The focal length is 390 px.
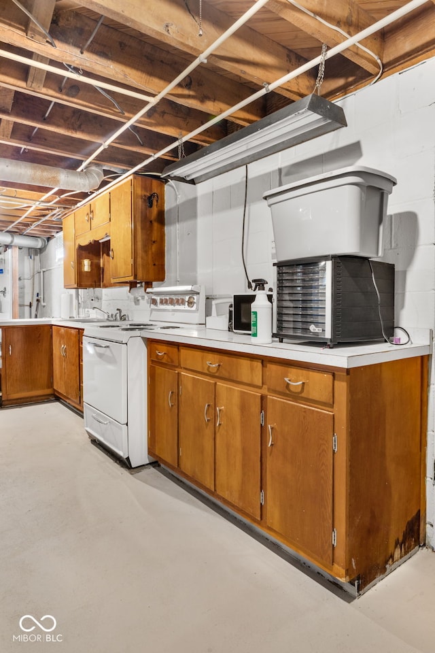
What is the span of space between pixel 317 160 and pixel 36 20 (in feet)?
5.27

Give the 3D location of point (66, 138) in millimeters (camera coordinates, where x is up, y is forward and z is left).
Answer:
(1660, 3430, 1329)

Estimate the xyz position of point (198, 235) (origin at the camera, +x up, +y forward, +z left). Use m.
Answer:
(0.80, 3.38, 0.17)

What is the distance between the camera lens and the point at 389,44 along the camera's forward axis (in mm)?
2021

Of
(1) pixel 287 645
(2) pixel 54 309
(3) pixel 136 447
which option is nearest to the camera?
(1) pixel 287 645

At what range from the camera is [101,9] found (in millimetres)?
1630

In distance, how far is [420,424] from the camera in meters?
1.86

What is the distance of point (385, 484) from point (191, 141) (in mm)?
3000

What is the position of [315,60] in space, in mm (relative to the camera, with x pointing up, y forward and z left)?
(1279, 1871, -473)

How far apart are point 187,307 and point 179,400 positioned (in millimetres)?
1104

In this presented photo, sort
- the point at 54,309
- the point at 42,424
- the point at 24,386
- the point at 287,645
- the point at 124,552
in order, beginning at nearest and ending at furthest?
the point at 287,645 → the point at 124,552 → the point at 42,424 → the point at 24,386 → the point at 54,309

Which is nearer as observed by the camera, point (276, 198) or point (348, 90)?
point (276, 198)

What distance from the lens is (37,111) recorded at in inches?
113

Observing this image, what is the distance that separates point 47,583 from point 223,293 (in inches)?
84.7

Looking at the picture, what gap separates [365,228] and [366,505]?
44.6 inches

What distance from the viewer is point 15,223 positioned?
20.4 ft

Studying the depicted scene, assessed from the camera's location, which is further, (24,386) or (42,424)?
(24,386)

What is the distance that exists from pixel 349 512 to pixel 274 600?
0.47m

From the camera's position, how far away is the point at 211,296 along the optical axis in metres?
3.22

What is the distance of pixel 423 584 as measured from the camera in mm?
1628

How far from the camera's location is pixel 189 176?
275 cm

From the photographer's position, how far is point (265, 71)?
85.8 inches

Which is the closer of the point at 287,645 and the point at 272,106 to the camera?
the point at 287,645
